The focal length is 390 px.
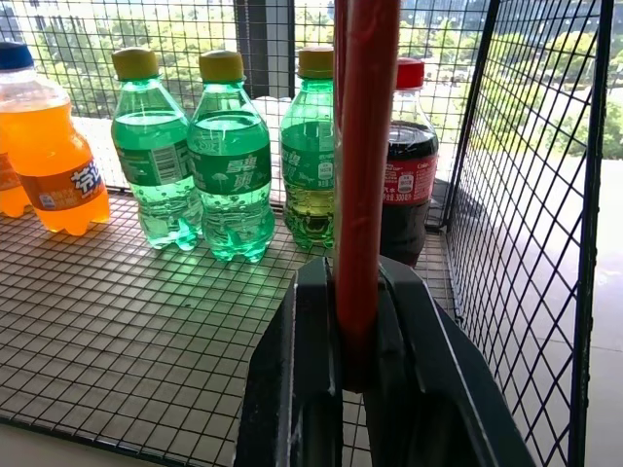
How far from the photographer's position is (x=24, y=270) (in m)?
0.313

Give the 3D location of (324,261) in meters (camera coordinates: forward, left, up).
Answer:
(0.082, -0.004, -0.006)

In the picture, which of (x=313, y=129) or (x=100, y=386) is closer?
(x=100, y=386)

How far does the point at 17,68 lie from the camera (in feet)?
0.970

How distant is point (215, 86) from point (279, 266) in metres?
0.148

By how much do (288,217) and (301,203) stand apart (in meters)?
0.022

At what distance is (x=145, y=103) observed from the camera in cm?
28.3

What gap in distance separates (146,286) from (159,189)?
77 mm

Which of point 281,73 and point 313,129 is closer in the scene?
point 313,129

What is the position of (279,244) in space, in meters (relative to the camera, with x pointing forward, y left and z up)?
(0.350, 0.025, -0.011)

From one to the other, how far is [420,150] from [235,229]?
152mm

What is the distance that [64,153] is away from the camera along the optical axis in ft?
1.066

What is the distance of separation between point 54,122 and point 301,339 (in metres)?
0.345

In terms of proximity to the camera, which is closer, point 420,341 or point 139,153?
point 420,341

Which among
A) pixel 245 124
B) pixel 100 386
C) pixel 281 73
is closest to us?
pixel 100 386

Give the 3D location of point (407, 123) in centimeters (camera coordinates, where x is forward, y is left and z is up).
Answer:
(25.2, -6.6, 7.2)

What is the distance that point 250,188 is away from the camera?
28.8 cm

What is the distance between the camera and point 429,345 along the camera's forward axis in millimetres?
61

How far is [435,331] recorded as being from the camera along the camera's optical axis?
6.4cm

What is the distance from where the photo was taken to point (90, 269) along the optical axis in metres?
0.317

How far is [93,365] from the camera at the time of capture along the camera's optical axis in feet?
0.766

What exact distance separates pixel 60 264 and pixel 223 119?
0.191m

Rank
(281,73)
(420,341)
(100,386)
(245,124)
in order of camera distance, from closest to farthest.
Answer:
(420,341) < (100,386) < (245,124) < (281,73)
